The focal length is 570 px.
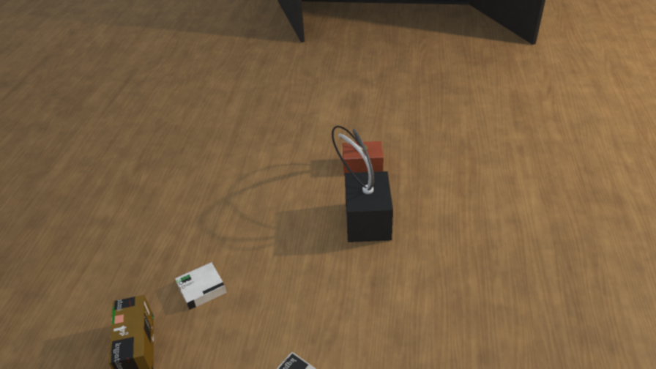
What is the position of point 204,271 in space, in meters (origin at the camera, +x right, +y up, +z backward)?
(-0.267, -0.189, -1.222)

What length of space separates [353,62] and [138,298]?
1.11m

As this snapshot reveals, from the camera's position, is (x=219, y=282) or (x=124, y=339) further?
(x=219, y=282)

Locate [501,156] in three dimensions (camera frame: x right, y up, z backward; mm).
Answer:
(461, 75, -1504)

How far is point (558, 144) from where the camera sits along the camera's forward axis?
152.9 cm

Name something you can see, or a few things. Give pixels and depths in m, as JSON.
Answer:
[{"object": "box", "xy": [132, 334], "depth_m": 1.054}]

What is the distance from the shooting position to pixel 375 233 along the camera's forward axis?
128.1 centimetres

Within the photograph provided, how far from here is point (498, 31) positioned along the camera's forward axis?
2.01 m

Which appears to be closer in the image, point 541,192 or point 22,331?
point 22,331

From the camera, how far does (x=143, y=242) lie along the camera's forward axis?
1330 mm

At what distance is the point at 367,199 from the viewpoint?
125.6cm

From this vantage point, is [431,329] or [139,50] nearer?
[431,329]

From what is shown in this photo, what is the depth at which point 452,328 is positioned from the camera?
1.12 m

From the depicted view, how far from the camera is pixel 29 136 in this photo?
166.6cm

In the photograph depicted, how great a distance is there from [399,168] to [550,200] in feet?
1.24

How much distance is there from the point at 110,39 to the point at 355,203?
1.34 metres

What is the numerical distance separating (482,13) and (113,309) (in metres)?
1.68

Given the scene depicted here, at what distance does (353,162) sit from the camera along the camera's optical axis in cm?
144.9
